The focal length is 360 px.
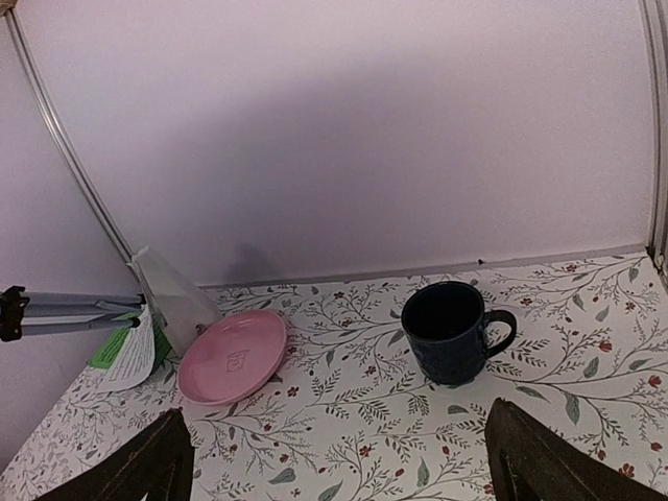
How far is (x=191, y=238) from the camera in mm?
768

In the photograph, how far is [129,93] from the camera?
0.594 m

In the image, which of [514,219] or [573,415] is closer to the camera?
[573,415]

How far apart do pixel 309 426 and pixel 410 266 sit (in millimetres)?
324

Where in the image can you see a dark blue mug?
[451,333]

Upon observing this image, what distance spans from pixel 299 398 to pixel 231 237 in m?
0.399

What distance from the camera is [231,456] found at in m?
0.378

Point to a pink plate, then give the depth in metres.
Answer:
(232, 354), 0.548 metres

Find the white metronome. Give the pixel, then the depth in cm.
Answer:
(172, 299), 56.5 cm

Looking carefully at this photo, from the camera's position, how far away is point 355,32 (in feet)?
1.357

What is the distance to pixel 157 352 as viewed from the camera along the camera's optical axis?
0.618 meters

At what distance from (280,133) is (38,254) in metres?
0.693

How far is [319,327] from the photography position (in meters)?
0.539

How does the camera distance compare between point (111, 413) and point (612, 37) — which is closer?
point (612, 37)

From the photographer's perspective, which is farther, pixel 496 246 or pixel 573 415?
pixel 496 246

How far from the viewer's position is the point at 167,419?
0.085 meters

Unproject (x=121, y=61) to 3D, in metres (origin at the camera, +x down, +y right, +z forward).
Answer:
(-0.374, -0.426, 0.554)

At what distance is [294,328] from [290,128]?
1.035ft

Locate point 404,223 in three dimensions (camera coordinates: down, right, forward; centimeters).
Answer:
(-3.9, 11.0, 56.0)

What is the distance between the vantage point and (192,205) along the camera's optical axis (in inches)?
27.87
